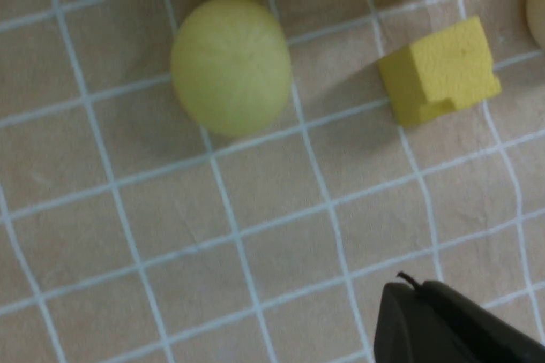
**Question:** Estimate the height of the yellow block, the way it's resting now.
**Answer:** It's 3.2 cm tall.

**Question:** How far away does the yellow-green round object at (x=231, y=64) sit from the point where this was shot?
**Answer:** It's 20.2 cm away.

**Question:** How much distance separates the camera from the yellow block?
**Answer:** Close to 21.3 cm.

